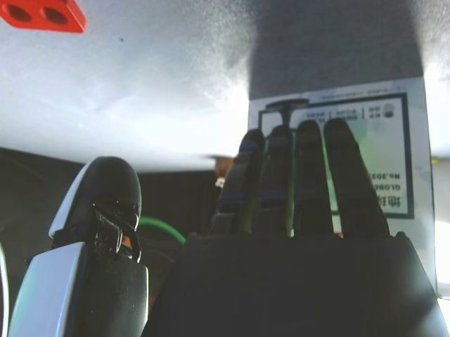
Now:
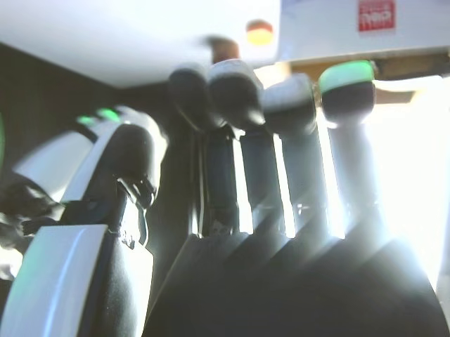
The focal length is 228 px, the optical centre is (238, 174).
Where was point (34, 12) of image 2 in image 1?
[95, 139]
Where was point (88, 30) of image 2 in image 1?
[141, 148]
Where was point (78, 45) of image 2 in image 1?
[131, 153]
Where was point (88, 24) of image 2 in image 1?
[141, 145]
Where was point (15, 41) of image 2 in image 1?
[78, 149]
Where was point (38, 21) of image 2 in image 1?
[98, 143]
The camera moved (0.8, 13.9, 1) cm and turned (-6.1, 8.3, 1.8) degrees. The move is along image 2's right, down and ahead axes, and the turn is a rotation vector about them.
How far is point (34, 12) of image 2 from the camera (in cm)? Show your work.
Same point in image 1: (95, 139)
Lens distortion: too large to triangulate
Depth ≈ 29.8 cm
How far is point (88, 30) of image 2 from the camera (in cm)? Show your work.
Same point in image 1: (141, 148)
Lens distortion: small
With the camera's turn undone = (141, 148) rotated by (6.1, -8.3, -1.8) degrees = (96, 124)
Disparity in y = 124 - 30 = 94 px
Pixels from centre = 124 - 174 = -50 px
Depth = (focal length * move down - pixels from centre * move ahead) / disparity = (228 * 13.9 - (-50) * 1) / 94 = (3169.2 - (-50)) / 94 = 3219.2 / 94 = 34.2 cm
